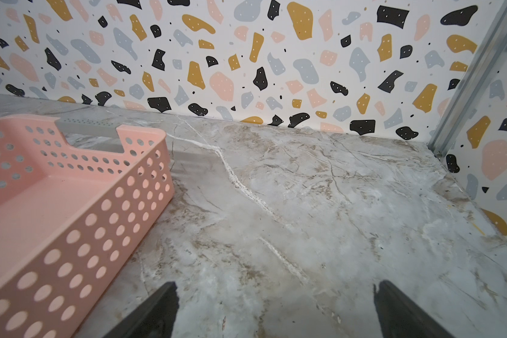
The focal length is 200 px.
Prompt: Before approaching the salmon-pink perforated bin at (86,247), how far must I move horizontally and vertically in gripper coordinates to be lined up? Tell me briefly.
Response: The gripper should go 14 centimetres left and 3 centimetres down.

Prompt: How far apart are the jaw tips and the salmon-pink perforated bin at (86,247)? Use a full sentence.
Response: From the fingertips, the distance to the salmon-pink perforated bin at (86,247) comes to 16 centimetres.

